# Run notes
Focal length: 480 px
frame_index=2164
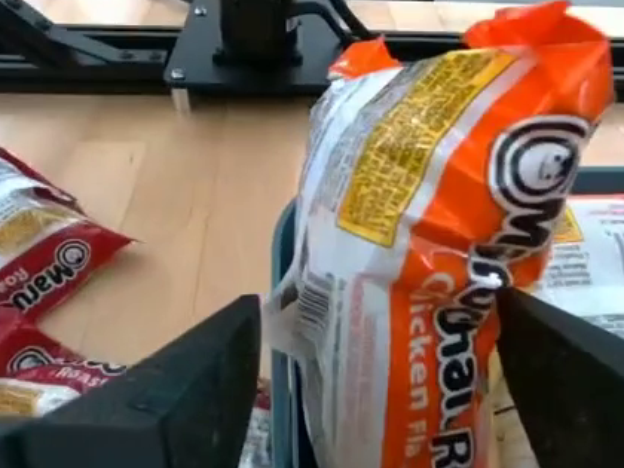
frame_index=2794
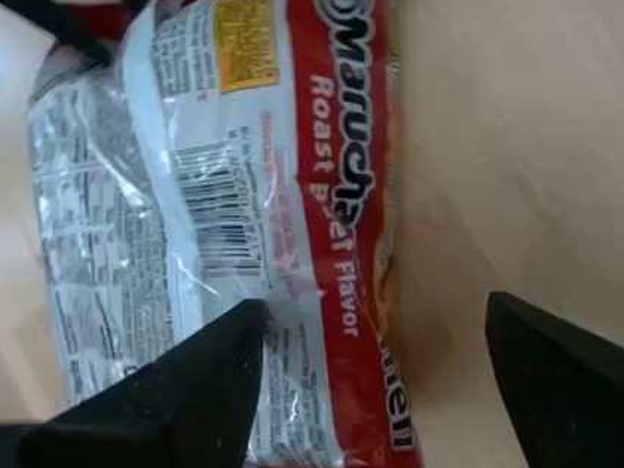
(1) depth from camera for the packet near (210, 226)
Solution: 0.106 m
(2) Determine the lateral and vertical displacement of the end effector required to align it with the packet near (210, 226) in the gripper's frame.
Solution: 0.037 m left; 0.021 m up
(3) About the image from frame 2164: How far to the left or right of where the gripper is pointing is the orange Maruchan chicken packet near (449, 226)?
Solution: 0.010 m right
